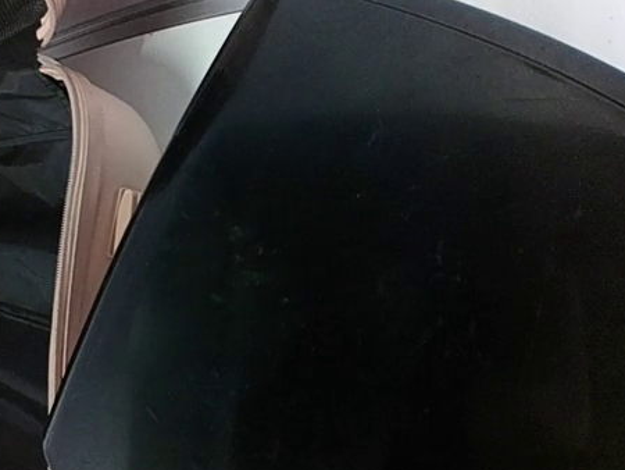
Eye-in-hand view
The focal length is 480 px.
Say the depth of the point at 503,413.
9.1 centimetres
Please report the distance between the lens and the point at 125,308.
13.4 centimetres
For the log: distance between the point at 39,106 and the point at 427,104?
33.8 centimetres
